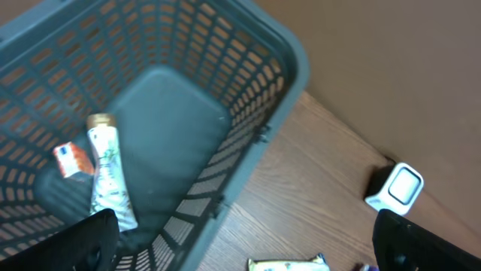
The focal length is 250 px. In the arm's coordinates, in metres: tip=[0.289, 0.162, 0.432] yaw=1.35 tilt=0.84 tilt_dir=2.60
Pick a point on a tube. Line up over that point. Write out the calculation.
Tube: pixel (105, 169)
Spot straight below the gripper: (169, 219)
Error right in the picture ≈ -0.115 m
Error up in the picture ≈ 0.080 m
Picture right, in the arm's axes = (cos(yaw), sin(yaw)) = (cos(1.35), sin(1.35)) = (0.219, 0.976)
Picture up, in the arm's axes = (-sin(yaw), cos(yaw)) = (-0.976, 0.219)
Move = error right * picture right + error up * picture up = -0.115 * (0.219, 0.976) + 0.080 * (-0.976, 0.219) = (-0.103, -0.095) m
Goal = tip + move = (0.289, 0.162) + (-0.103, -0.095) = (0.186, 0.067) m
Distance to move = sqrt((-0.103)^2 + (-0.095)^2) = 0.140 m
Lined up before the move (within 0.02 m)? 0.140 >= 0.02, so no
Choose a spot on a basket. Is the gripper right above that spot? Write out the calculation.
Basket: pixel (285, 68)
Spot straight below the gripper: (169, 219)
Error right in the picture ≈ 0.134 m
Error up in the picture ≈ 0.219 m
Picture right, in the arm's axes = (cos(yaw), sin(yaw)) = (cos(1.35), sin(1.35)) = (0.219, 0.976)
Picture up, in the arm's axes = (-sin(yaw), cos(yaw)) = (-0.976, 0.219)
Move = error right * picture right + error up * picture up = 0.134 * (0.219, 0.976) + 0.219 * (-0.976, 0.219) = (-0.184, 0.179) m
Goal = tip + move = (0.289, 0.162) + (-0.184, 0.179) = (0.105, 0.341) m
Distance to move = sqrt((-0.184)^2 + 0.179^2) = 0.257 m
Lined up (within 0.02 m)? 0.257 >= 0.02, so no
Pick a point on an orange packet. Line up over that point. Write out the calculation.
Orange packet: pixel (71, 159)
Spot straight below the gripper: (169, 219)
Error right in the picture ≈ -0.161 m
Error up in the picture ≈ 0.086 m
Picture right, in the arm's axes = (cos(yaw), sin(yaw)) = (cos(1.35), sin(1.35)) = (0.219, 0.976)
Picture up, in the arm's axes = (-sin(yaw), cos(yaw)) = (-0.976, 0.219)
Move = error right * picture right + error up * picture up = -0.161 * (0.219, 0.976) + 0.086 * (-0.976, 0.219) = (-0.119, -0.138) m
Goal = tip + move = (0.289, 0.162) + (-0.119, -0.138) = (0.170, 0.024) m
Distance to move = sqrt((-0.119)^2 + (-0.138)^2) = 0.182 m
Lined up before the move (within 0.02 m)? 0.182 >= 0.02, so no
